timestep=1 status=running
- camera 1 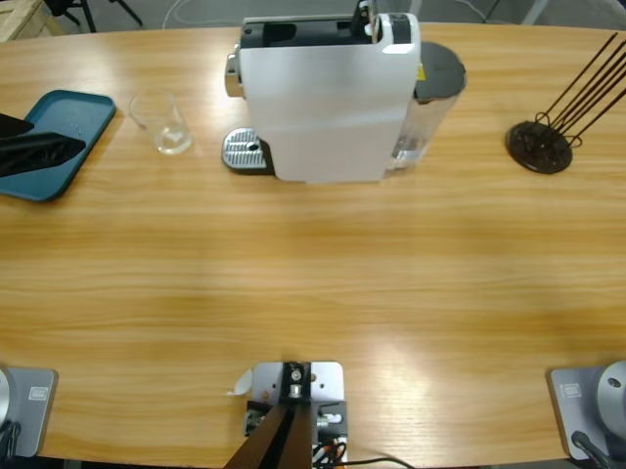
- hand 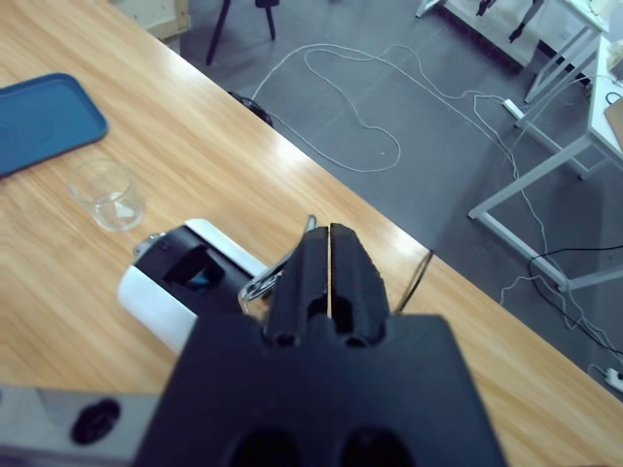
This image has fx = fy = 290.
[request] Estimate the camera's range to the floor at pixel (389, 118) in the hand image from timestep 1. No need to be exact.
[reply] 1.9 m
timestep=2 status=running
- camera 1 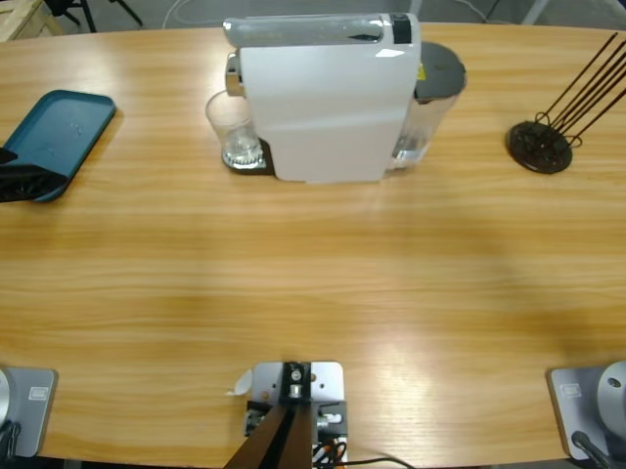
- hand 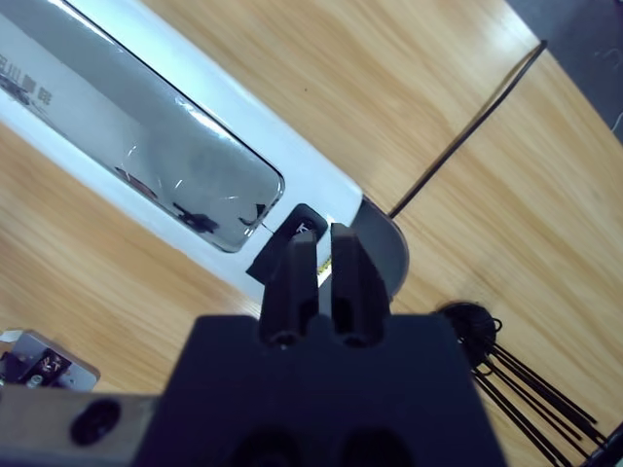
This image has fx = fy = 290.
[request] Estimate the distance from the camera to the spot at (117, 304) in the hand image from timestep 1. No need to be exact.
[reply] 0.4 m
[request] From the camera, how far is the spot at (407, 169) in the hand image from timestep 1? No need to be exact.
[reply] 1.8 m
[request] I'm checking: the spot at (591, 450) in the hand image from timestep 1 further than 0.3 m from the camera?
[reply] Yep
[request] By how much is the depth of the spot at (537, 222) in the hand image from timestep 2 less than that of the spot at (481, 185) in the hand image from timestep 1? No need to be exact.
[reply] 1.5 m
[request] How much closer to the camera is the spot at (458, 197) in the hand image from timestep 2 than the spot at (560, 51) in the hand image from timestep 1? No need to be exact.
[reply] 2.2 m
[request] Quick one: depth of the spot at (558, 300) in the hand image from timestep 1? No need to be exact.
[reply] 1.7 m
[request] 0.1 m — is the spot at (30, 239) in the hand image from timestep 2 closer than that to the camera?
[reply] Nope
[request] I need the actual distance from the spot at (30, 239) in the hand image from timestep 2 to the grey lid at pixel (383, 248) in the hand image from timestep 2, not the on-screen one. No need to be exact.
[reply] 0.4 m
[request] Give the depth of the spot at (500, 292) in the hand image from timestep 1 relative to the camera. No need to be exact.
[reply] 1.6 m
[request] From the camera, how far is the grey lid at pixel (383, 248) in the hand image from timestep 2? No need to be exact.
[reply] 0.2 m
